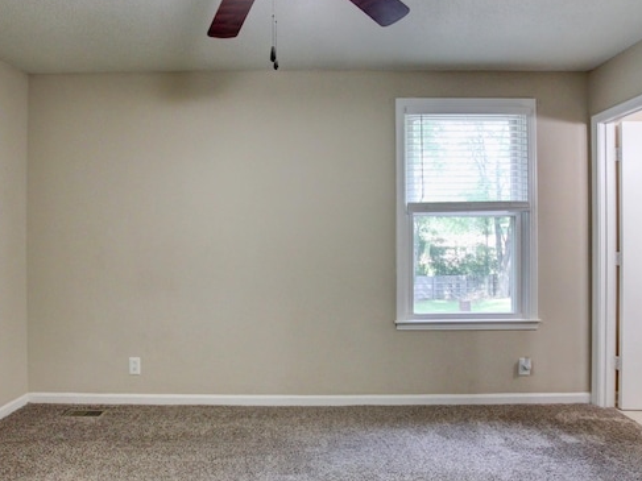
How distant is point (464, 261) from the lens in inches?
121

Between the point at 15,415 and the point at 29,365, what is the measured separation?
358mm

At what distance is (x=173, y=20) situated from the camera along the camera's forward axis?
230 cm

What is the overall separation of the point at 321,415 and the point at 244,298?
3.20 feet

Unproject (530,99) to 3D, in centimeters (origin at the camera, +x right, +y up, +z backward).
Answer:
(153, 103, -304)

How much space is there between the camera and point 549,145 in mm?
3044

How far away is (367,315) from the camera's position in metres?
3.02

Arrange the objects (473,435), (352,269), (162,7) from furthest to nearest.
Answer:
(352,269), (473,435), (162,7)

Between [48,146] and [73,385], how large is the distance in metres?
1.76

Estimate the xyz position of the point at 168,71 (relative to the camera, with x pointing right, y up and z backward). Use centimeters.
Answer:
(-111, 122, -301)

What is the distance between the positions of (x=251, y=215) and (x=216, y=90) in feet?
3.11

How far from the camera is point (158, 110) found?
3.02 meters

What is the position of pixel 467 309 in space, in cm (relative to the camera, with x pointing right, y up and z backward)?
(109, -51, -308)

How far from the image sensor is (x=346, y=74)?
3017mm

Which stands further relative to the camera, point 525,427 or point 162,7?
point 525,427

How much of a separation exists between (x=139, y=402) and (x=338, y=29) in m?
2.88

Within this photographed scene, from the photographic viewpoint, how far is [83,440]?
8.15 feet

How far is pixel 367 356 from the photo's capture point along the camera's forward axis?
119 inches

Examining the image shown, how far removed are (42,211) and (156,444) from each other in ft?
6.14

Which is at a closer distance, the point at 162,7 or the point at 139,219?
the point at 162,7

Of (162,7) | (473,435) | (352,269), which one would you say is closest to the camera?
(162,7)

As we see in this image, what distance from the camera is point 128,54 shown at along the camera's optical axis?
2717mm
